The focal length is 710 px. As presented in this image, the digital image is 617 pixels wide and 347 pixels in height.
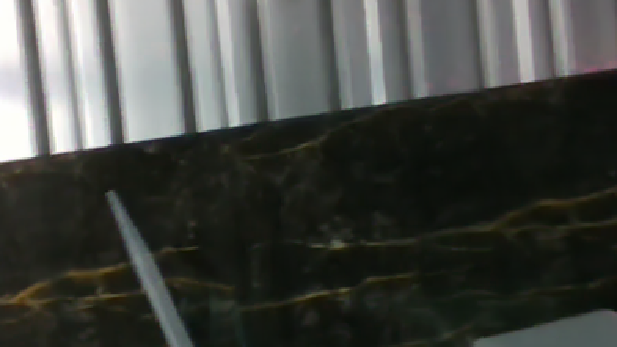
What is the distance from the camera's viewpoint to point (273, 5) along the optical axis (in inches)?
15.13

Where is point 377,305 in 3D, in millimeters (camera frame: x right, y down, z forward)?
(37, 72, 388)

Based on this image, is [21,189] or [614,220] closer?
[21,189]

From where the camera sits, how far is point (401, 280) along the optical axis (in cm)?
39.0

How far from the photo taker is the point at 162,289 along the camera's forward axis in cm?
37.5

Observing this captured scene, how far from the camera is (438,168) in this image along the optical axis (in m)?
0.39

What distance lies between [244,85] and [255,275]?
0.338ft

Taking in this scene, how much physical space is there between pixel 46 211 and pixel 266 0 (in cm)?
16.4

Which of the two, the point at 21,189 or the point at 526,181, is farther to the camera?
the point at 526,181

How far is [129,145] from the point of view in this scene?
1.227 feet

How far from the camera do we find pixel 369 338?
0.39 m

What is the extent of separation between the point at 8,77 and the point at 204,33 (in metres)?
0.11

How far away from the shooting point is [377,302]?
1.274 ft

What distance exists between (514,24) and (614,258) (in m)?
0.14

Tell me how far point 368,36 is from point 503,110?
8.3 centimetres

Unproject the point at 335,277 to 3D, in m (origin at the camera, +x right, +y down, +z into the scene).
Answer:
(0.014, 0.056, 0.386)

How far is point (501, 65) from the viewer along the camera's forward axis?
15.66 inches

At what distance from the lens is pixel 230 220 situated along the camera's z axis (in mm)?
380

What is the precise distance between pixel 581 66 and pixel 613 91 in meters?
0.02

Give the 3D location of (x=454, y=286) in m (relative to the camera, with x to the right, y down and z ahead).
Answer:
(0.078, 0.061, 0.393)

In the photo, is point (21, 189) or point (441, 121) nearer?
point (21, 189)
